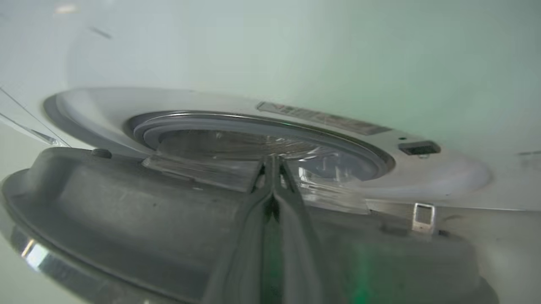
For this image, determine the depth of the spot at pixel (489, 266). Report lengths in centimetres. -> 41.5 centimetres
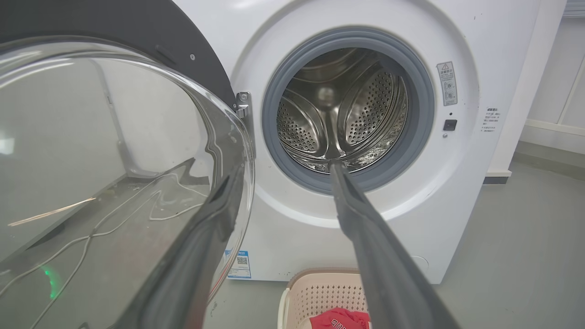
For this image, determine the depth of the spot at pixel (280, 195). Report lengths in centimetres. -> 53.5 centimetres
